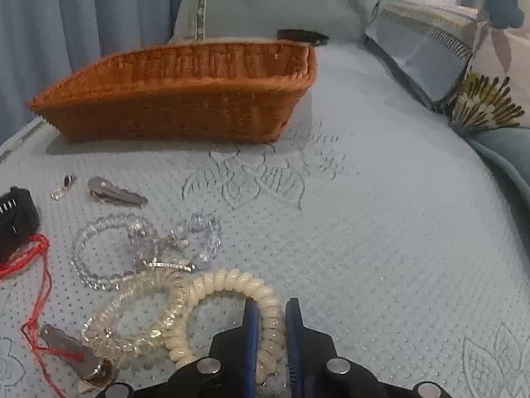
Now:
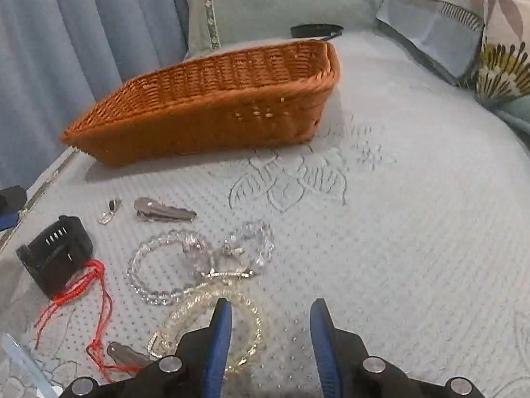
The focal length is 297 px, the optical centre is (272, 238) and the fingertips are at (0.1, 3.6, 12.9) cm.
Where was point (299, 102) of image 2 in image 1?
[269, 100]
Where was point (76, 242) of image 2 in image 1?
[23, 216]
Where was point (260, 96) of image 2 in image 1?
[231, 89]
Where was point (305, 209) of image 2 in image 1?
[258, 209]
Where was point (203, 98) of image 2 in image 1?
[175, 82]
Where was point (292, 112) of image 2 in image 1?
[261, 109]
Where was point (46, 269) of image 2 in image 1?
out of view
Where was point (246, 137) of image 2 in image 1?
[211, 128]
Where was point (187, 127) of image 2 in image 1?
[155, 110]
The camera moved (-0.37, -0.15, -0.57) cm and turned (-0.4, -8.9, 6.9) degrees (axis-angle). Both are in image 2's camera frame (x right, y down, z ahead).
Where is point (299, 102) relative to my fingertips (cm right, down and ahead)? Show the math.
Same point in image 1: (269, 100)
Lens distortion: too large to triangulate
Depth by eye: about 19.8 cm
Right of the camera: about 1.9 cm
Down from the camera: about -9.8 cm
From the fingertips = (right, down, depth) - fingertips = (1.9, -9.8, 19.8) - (0.1, 3.6, 12.9) = (1.8, -13.4, 6.9) cm
Is that point where the fingertips would close? no
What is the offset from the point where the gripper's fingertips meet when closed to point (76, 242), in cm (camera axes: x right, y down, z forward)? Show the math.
Same point in image 1: (23, 216)
Lens distortion: too large to triangulate
Depth by eye: about 18.3 cm
Right of the camera: about -14.5 cm
Down from the camera: about 0.3 cm
From the fingertips = (right, down, depth) - fingertips = (-14.5, 0.3, 18.3) - (0.1, 3.6, 12.9) = (-14.6, -3.3, 5.4) cm
Is that point where the fingertips would close? no
